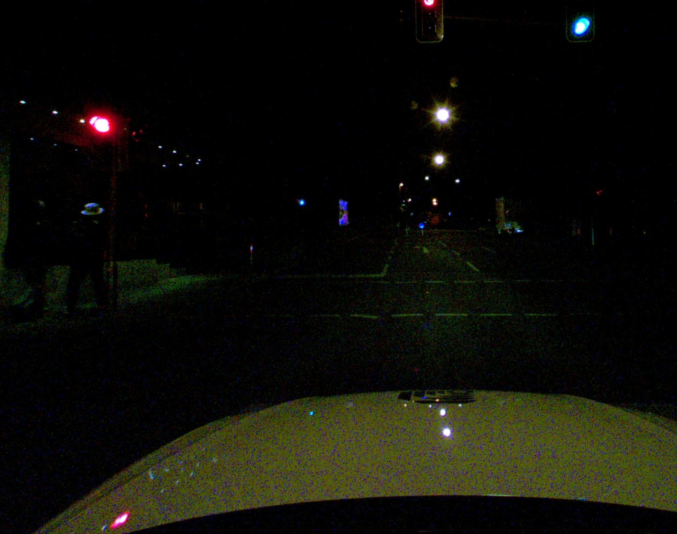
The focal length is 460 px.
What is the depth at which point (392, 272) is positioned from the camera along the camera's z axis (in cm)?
1327

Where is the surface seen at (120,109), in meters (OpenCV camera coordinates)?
(-4.22, -3.11, 9.97)

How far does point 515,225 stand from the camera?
29.6 metres

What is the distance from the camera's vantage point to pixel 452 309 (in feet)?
25.3

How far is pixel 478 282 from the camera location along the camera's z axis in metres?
10.8

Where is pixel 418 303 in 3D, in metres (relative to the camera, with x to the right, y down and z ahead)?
(1.47, 0.67, 8.34)

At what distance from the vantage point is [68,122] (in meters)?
8.65

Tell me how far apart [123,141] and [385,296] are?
528 centimetres

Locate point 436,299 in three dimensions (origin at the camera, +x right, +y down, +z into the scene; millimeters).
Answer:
(1878, 629, 8666)

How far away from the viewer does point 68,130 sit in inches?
372

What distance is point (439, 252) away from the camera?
20398 mm

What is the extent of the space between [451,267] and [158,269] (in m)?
8.10

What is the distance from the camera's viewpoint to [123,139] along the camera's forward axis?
8.36 meters

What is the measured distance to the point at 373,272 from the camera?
44.0ft
